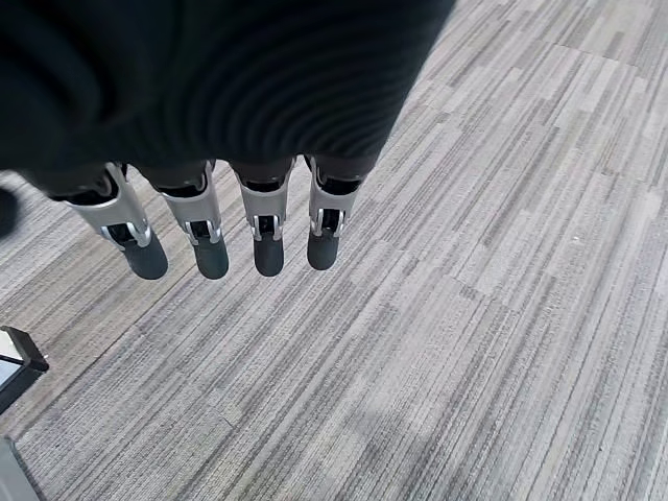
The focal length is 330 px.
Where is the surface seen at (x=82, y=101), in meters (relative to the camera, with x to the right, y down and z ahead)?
(-0.033, -0.023, 0.047)

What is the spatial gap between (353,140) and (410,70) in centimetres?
1.7

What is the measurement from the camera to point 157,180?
0.091 metres

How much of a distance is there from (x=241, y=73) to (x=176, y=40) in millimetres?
10

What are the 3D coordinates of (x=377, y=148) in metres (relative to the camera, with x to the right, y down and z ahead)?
(0.014, -0.028, 0.078)

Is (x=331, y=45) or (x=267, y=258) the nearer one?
(x=331, y=45)

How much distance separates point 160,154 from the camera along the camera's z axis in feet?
0.201

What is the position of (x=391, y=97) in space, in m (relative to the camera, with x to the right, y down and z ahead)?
(0.014, -0.032, 0.063)

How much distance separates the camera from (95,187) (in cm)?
8.7

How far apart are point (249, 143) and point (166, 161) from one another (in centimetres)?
1.6

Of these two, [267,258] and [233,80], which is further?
[267,258]

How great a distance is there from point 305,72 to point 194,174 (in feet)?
0.187

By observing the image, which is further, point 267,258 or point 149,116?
point 267,258

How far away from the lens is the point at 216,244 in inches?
5.97

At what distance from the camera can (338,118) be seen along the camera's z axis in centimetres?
6.3

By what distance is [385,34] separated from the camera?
0.050 metres

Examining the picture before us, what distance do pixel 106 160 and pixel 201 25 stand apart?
0.110ft

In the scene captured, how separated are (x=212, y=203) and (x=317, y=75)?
8.2cm

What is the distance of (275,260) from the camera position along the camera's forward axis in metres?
0.179

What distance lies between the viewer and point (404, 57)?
55 millimetres

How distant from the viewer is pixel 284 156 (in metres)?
0.070
